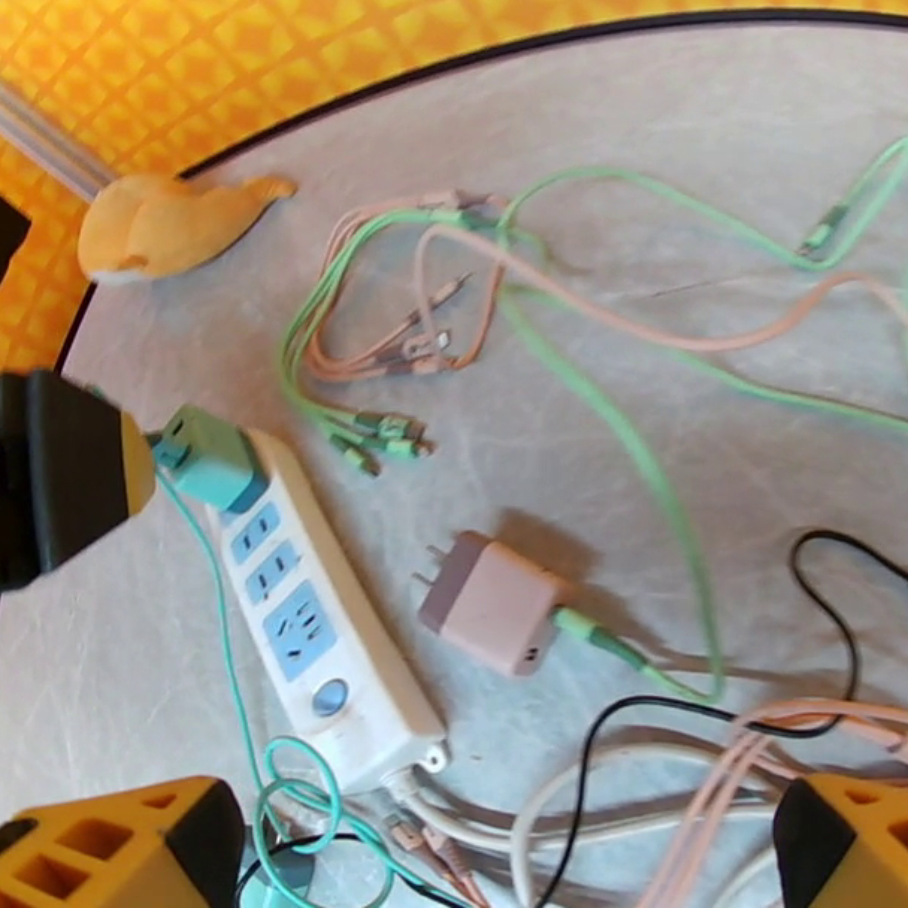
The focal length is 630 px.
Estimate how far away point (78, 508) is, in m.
0.152
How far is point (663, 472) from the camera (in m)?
0.242
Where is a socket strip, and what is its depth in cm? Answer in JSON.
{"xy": [351, 698], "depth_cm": 23.1}
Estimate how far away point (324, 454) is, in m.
0.316
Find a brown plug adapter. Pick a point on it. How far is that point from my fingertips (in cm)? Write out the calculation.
Where the fingertips would meet: at (520, 798), depth ≈ 9.0 cm
Brown plug adapter: at (489, 604), depth ≈ 22.4 cm
Ahead = object depth - fingertip depth = 22.4 - 9.0 = 13.4 cm
Right of the fingertips ≈ -0.8 cm
Down from the fingertips ≈ -0.7 cm
Straight-line distance = √(ahead² + right² + down²) = √(13.4² + (-0.8)² + (-0.7)²) = 13.4 cm
